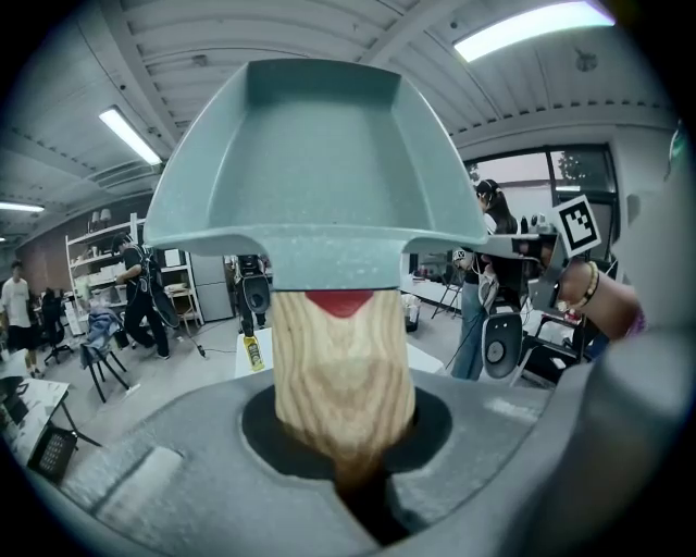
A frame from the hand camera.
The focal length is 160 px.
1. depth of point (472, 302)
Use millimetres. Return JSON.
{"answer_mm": 1039}
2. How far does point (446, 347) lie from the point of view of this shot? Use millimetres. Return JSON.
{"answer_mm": 1798}
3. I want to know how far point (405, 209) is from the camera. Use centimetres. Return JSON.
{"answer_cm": 12.7}
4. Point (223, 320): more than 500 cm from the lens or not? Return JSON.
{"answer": false}
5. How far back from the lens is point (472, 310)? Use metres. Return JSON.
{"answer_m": 1.046}
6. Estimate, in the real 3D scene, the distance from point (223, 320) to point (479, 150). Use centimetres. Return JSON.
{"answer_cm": 518.3}
